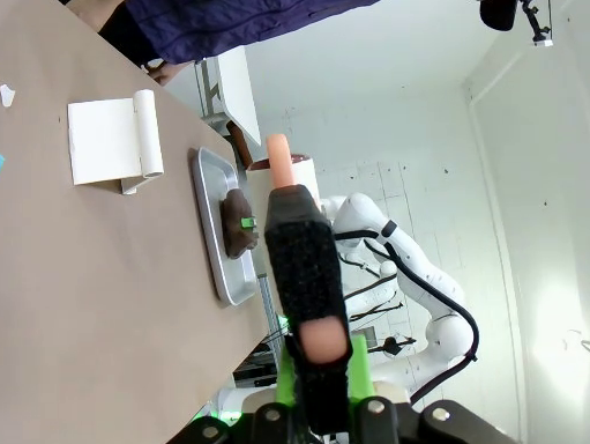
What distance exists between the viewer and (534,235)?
3.103 metres

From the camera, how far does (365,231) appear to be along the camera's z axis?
1.030 metres

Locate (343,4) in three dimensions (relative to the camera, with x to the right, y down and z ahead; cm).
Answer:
(9.1, -44.4, 76.6)

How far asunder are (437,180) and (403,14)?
180.6 cm

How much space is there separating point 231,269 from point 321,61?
2.837m

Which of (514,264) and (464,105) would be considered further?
(464,105)

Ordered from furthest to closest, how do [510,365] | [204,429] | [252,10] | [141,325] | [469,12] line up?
[510,365], [469,12], [252,10], [141,325], [204,429]

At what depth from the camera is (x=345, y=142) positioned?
163.21 inches

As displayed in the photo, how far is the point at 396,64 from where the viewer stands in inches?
136.94

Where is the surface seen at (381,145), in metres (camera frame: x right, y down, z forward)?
(0.862, -0.783, 4.090)

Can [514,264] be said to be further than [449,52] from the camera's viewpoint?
Yes

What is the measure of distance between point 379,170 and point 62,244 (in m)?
3.864

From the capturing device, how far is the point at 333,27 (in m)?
2.876

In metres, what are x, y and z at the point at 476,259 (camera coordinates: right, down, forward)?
(1.798, 0.354, 3.858)

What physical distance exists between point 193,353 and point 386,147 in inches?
145.76

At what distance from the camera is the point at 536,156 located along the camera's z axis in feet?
9.343

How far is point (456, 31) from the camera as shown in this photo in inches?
114.86

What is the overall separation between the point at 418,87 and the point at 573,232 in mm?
2212

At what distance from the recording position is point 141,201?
61.8cm

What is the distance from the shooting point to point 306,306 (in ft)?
0.402

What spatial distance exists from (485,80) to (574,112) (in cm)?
140.4

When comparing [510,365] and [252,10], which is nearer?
[252,10]

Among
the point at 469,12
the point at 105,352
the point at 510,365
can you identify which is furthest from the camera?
the point at 510,365
